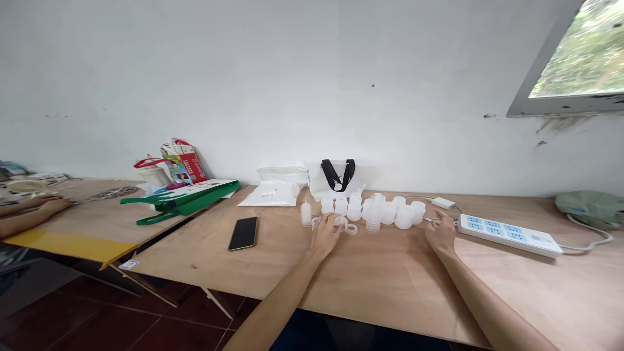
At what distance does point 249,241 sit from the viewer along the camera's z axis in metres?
0.509

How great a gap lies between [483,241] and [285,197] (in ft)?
2.237

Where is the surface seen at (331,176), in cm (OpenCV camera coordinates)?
(5.7, -0.2, 58.6)

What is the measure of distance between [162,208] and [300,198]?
2.109 ft

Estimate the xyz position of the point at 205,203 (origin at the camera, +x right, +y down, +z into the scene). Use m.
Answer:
(-0.539, 0.168, 0.757)

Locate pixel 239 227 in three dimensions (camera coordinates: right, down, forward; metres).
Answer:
(-0.284, 0.247, 0.571)

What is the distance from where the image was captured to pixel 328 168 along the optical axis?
0.584 metres

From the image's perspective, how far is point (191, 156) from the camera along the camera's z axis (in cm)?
87.4

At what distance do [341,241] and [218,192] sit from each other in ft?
2.342

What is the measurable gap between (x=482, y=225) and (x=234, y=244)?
794 millimetres

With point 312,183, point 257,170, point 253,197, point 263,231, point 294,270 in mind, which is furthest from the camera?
point 257,170

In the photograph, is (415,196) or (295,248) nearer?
(295,248)

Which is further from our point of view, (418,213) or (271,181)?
(271,181)

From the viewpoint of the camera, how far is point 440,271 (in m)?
0.382

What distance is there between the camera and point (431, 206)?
653mm

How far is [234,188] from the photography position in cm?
92.1

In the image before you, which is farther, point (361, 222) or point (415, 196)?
point (415, 196)

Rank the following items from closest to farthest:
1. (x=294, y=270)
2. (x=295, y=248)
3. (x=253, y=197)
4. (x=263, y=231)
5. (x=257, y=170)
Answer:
(x=294, y=270)
(x=295, y=248)
(x=263, y=231)
(x=253, y=197)
(x=257, y=170)

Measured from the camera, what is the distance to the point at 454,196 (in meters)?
0.718

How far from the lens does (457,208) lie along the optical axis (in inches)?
24.78

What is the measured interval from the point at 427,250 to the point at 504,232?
251 millimetres

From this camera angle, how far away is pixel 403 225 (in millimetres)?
519

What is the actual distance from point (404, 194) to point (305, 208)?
0.498m
